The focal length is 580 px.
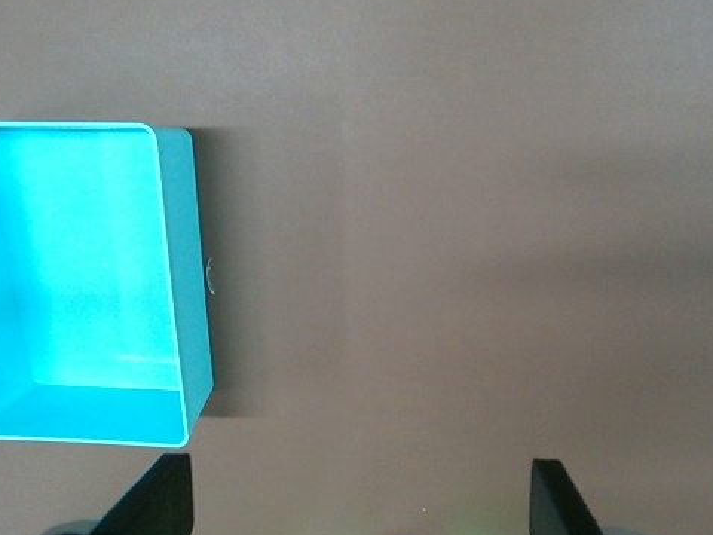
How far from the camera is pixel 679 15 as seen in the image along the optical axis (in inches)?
20.52

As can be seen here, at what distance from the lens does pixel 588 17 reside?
1.744 feet

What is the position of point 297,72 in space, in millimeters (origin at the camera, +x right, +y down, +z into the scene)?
(-58, -194, 578)

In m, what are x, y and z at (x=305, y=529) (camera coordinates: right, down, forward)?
(-0.064, 0.332, 0.729)

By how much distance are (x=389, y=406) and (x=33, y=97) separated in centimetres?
50.4

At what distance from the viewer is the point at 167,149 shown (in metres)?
0.550

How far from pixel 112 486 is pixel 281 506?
0.217 metres

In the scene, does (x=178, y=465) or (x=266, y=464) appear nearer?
(x=178, y=465)

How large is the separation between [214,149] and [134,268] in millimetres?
165

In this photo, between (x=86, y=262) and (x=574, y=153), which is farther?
(x=86, y=262)

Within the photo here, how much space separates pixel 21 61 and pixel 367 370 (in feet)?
1.585

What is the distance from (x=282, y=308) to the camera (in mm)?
649

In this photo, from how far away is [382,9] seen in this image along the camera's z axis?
1.814 feet

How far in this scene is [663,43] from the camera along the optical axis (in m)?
0.529

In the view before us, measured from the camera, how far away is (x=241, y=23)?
57.2cm

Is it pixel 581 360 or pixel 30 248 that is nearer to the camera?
pixel 581 360

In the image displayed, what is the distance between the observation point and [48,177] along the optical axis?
2.099 ft
